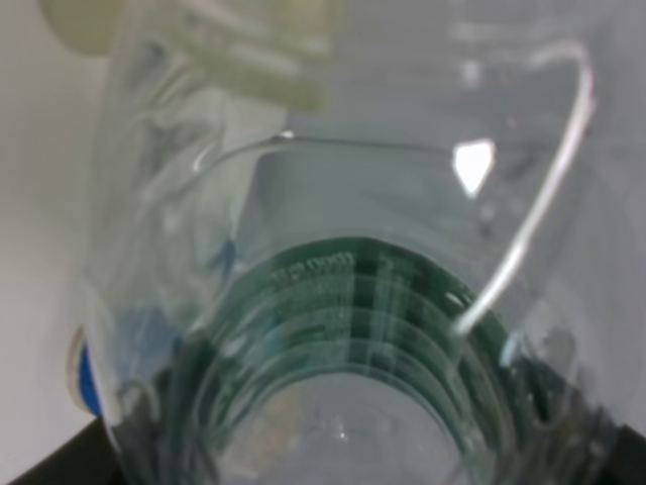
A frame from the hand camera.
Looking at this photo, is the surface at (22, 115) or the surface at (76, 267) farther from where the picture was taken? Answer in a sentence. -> The surface at (76, 267) is further away.
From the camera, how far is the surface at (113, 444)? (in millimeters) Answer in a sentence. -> I'd estimate 84 mm.
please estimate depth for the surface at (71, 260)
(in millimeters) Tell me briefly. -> Depth: 289 mm.
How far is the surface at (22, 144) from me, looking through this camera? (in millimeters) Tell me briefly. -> Looks like 256 mm.
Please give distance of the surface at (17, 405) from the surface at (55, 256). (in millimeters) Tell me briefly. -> About 67 mm, straight-line.
